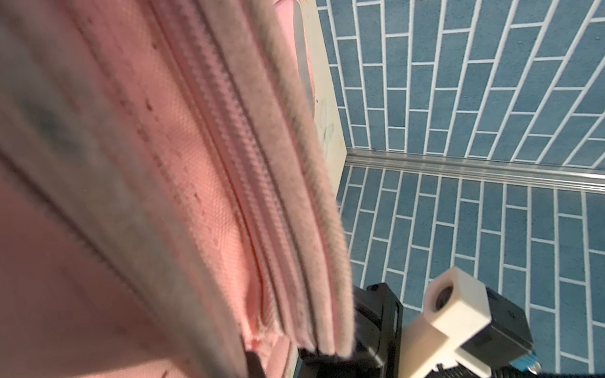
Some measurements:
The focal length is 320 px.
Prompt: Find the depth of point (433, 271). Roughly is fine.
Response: 796 millimetres.

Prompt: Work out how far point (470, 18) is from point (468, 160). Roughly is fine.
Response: 388 millimetres.

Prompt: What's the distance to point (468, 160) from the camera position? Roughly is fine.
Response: 859 millimetres.

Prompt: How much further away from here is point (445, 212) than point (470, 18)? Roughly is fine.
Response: 307 millimetres.

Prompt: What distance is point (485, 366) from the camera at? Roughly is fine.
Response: 210 millimetres.

